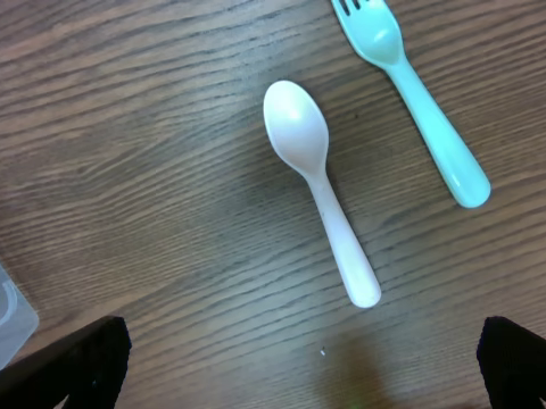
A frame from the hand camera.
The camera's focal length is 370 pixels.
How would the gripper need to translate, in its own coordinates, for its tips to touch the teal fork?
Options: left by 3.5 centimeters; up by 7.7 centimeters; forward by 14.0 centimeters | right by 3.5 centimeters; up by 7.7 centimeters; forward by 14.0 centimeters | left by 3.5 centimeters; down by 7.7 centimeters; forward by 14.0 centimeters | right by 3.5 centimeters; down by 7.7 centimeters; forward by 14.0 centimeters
right by 3.5 centimeters; up by 7.7 centimeters; forward by 14.0 centimeters

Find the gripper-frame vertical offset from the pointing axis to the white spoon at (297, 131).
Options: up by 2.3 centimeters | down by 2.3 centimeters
up by 2.3 centimeters

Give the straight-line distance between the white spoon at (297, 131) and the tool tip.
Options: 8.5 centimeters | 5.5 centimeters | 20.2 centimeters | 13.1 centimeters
13.1 centimeters

